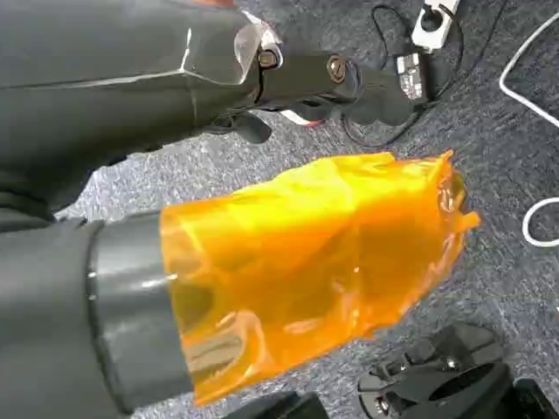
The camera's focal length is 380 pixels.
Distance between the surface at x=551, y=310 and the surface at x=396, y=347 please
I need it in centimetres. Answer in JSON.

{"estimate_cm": 24.2}

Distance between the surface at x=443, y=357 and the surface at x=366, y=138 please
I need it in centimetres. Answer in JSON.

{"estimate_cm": 40.3}

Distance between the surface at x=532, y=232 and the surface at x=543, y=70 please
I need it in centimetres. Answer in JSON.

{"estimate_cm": 26.5}

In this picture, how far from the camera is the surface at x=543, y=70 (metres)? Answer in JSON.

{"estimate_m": 0.560}

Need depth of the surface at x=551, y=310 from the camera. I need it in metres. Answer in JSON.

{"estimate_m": 0.509}

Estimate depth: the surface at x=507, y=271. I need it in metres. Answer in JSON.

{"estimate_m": 0.546}

